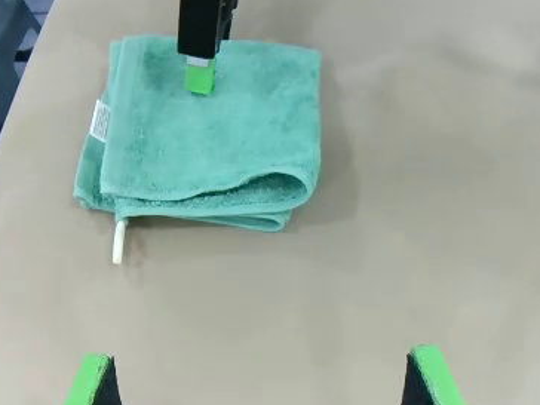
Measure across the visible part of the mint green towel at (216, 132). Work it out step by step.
True size: about 16.5 cm
Edges: (107, 123), (319, 141)
Size in the image = sqrt((319 - 107)^2 + (141 - 123)^2) = 213 px
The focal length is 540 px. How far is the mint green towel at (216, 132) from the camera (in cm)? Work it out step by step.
Distance = focal length * true size / size in the image = 540 * 16.5 / 213 = 41.8 cm
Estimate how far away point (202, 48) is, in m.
0.365
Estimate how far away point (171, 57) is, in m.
0.445
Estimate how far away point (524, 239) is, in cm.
38.7
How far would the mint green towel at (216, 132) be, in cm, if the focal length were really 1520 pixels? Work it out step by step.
Distance = focal length * true size / size in the image = 1520 * 16.5 / 213 = 117.7 cm
